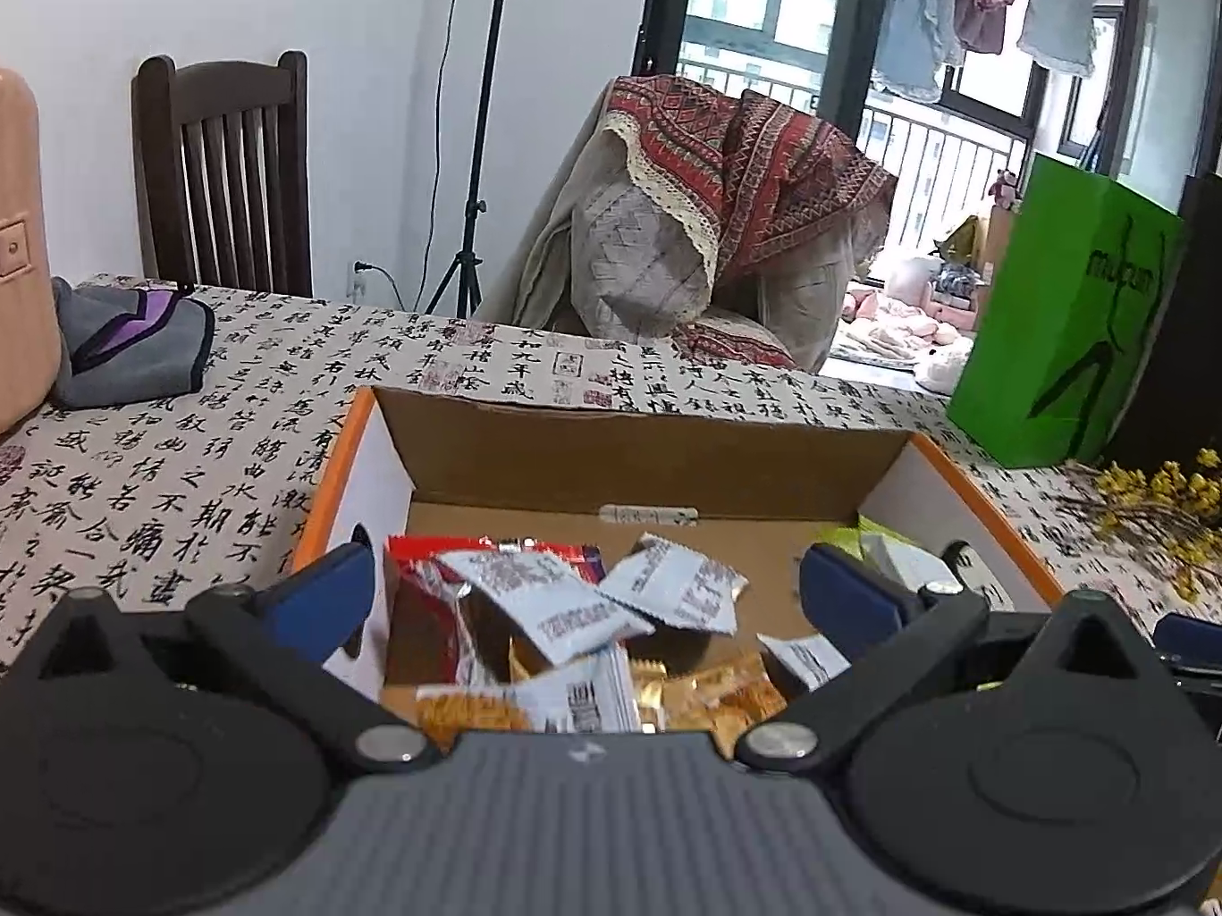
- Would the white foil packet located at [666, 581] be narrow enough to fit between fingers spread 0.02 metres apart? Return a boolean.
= False
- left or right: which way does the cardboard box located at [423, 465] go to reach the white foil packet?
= right
